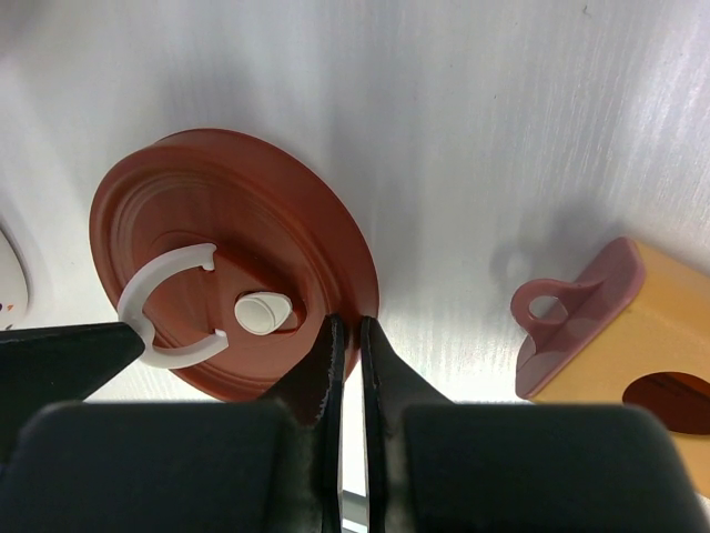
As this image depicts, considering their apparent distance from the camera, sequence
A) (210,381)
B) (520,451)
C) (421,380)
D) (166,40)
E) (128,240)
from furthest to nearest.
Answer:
(210,381)
(128,240)
(166,40)
(421,380)
(520,451)

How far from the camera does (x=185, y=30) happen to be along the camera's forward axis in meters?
0.131

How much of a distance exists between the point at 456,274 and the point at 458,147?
4.1 cm

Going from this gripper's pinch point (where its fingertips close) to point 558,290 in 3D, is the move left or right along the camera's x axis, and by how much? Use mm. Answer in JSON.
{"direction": "right", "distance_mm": 55}

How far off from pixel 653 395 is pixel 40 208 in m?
0.246

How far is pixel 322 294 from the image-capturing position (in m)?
0.142

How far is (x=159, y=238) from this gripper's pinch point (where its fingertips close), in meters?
0.078

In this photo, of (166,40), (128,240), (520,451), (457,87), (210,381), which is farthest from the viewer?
(210,381)

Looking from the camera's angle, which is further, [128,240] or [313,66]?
[128,240]

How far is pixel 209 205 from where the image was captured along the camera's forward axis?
0.142 m

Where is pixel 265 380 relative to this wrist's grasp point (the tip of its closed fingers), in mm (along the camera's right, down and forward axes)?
(-36, 25, 26)

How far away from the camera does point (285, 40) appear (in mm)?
122

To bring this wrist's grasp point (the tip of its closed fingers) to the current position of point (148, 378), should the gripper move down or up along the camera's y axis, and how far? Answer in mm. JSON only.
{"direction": "down", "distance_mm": 40}

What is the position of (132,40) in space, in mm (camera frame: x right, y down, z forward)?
(-73, -74, 138)

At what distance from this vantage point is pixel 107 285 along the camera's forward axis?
0.577 ft

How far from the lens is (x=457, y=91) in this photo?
0.114 meters

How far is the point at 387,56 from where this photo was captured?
115 mm

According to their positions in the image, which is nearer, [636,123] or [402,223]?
[636,123]

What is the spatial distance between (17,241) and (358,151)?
192 millimetres

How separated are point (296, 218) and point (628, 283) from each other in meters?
0.089

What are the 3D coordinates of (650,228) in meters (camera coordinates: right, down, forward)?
(0.077, -0.011, 0.114)

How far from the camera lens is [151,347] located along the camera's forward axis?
14.9 centimetres

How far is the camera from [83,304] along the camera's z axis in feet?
0.734

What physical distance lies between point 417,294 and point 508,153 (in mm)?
56

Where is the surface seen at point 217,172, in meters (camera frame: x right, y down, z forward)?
(-0.043, -0.030, 0.132)

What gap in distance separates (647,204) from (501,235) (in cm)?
3.7

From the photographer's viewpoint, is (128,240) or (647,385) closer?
(647,385)
